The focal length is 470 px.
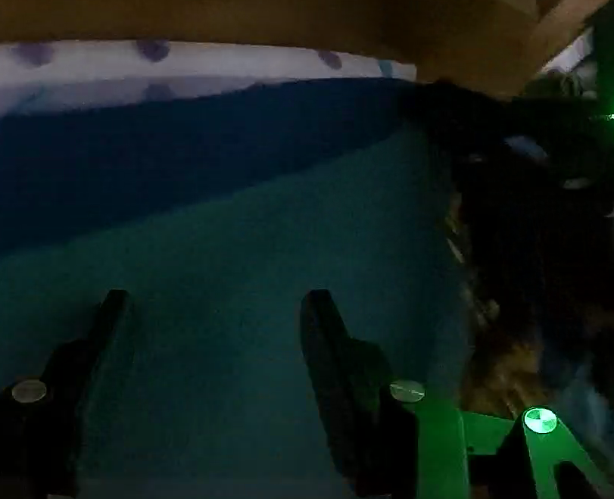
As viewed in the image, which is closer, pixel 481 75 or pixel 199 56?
pixel 199 56

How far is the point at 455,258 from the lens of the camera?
20.9 centimetres

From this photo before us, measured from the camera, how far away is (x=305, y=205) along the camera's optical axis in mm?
191

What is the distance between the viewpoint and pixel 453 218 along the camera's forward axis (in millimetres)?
208

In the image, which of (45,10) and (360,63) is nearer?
(45,10)

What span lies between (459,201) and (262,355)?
108 millimetres

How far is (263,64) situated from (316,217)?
2.60 inches

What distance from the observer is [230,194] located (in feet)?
0.588

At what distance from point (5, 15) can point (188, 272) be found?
110 millimetres

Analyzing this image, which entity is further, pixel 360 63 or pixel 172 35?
pixel 360 63

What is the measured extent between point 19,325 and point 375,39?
200mm

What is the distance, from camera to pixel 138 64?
14.6 centimetres

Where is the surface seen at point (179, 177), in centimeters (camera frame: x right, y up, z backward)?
(-4.8, 2.7, -16.9)

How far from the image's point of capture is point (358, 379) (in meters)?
0.103

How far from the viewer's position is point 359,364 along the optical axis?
10.6 cm

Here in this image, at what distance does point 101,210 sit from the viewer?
0.152 metres

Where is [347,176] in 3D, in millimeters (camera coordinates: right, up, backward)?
(18, 31, -201)

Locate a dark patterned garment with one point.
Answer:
[532,279]
